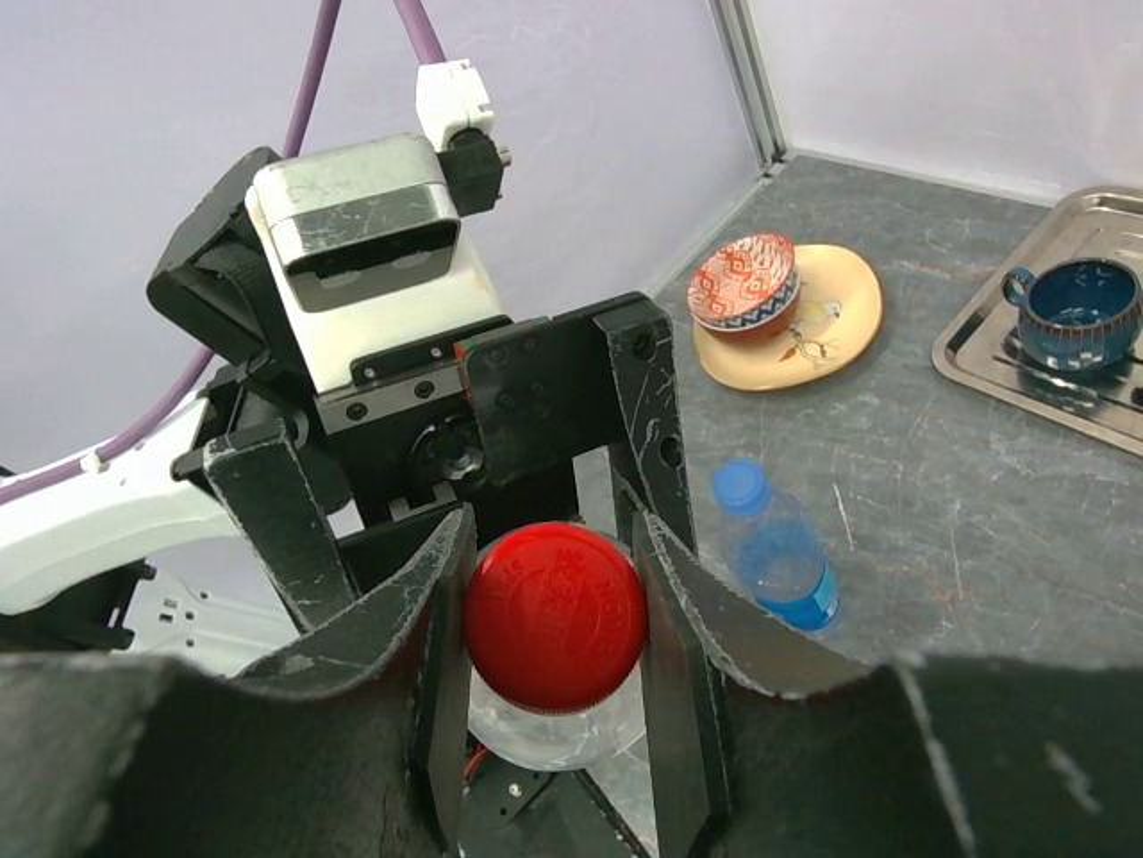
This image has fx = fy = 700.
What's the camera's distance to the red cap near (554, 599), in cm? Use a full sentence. The estimated depth of the red cap near (554, 599) from the camera is 11 centimeters.
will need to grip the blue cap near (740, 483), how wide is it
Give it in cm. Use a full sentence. The physical width of the blue cap near (740, 483) comes out to 3 centimeters.
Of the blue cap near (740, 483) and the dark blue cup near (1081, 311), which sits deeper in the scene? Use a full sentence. Between the blue cap near (740, 483) and the dark blue cup near (1081, 311), the one lying at greater depth is the dark blue cup.
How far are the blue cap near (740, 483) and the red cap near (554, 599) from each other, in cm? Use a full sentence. The direct distance between the blue cap near (740, 483) and the red cap near (554, 599) works out to 32 centimeters.
